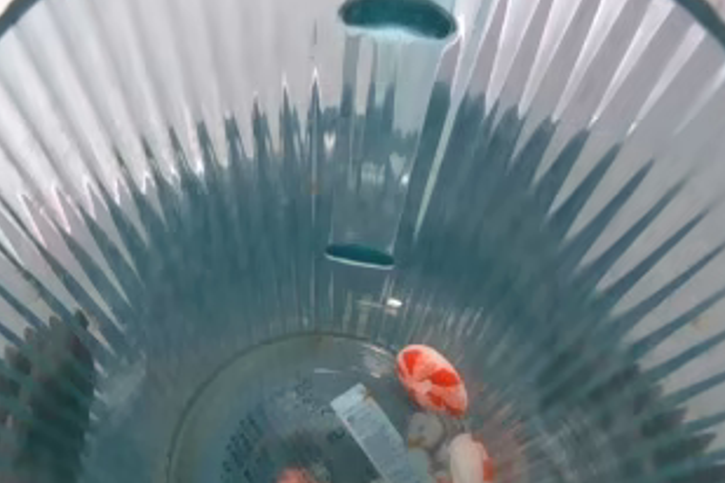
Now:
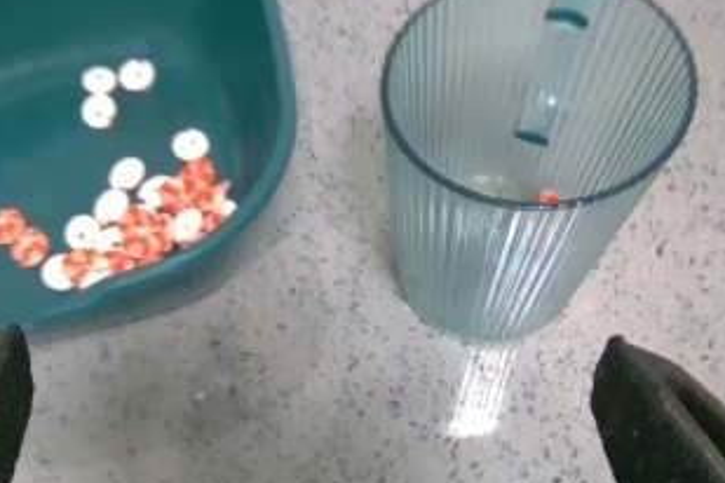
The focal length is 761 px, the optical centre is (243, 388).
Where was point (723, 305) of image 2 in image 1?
out of view
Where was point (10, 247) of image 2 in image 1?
out of view
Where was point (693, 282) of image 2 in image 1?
out of view
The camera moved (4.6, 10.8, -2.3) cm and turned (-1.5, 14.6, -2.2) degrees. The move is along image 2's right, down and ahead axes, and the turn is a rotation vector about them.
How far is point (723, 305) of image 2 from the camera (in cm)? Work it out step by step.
Same point in image 1: out of view, so can't triangulate
Estimated depth ~ 28.5 cm
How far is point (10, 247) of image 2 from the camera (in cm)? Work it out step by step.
Same point in image 1: out of view, so can't triangulate
Estimated depth ~ 34.3 cm
